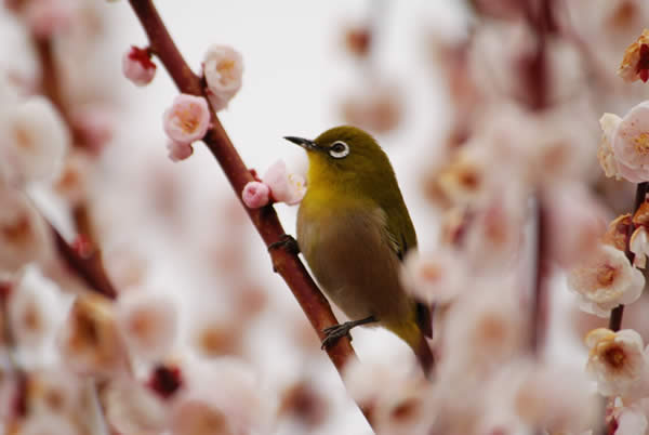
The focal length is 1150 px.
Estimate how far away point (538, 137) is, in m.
0.358
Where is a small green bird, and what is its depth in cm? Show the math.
Location: (360, 237)
Edges: (328, 131), (425, 371)
Apparent size = √((425 − 328)² + (371 − 131)²) = 259 px
Actual size ≈ 9.2 cm
Depth = focal length × actual size / apparent size = 1150 × 9.2 / 259 = 40.8 cm
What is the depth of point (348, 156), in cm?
40.4
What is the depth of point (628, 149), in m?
0.271
